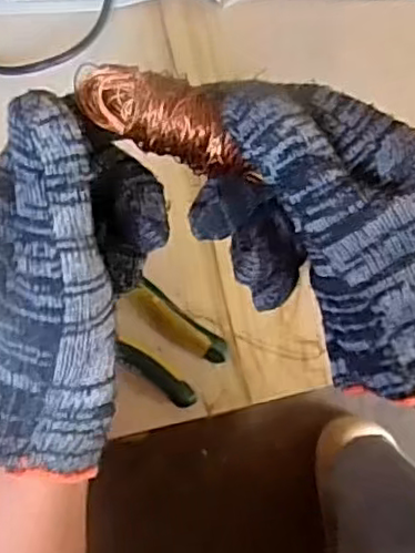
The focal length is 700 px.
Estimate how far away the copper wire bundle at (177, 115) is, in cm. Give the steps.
Edge pixels: (74, 99), (257, 177)
True span ~ 7.0 cm
Apparent span = sqrt((257 - 74)**2 + (177 - 99)**2) = 199 px
Depth = focal length * true span / apparent span = 700 * 7.0 / 199 = 24.6 cm
